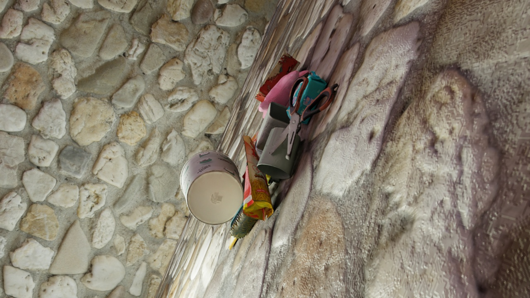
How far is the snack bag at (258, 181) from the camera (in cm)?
98.2
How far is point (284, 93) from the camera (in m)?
1.088
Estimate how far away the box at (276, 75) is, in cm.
121.9
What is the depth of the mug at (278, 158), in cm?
94.5
